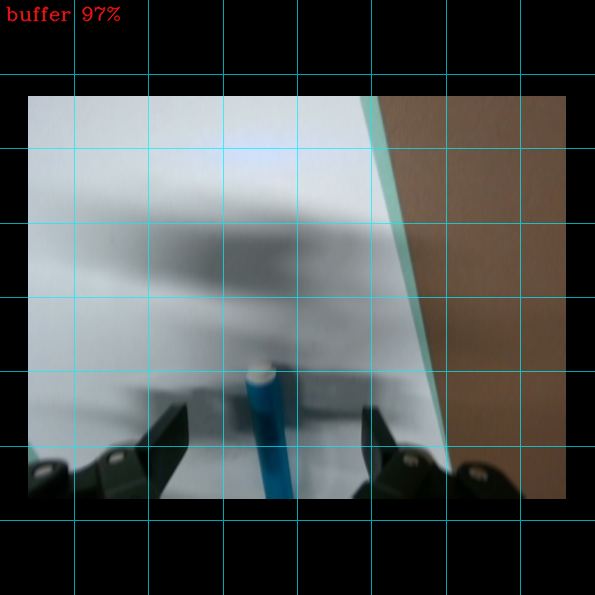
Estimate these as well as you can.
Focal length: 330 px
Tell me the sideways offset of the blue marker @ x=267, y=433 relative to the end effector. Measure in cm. 0.5 cm to the left, approximately.
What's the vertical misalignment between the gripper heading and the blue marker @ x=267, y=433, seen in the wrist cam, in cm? Looks like 0.8 cm down.
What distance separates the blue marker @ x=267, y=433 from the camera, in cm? Its depth is about 16.3 cm.
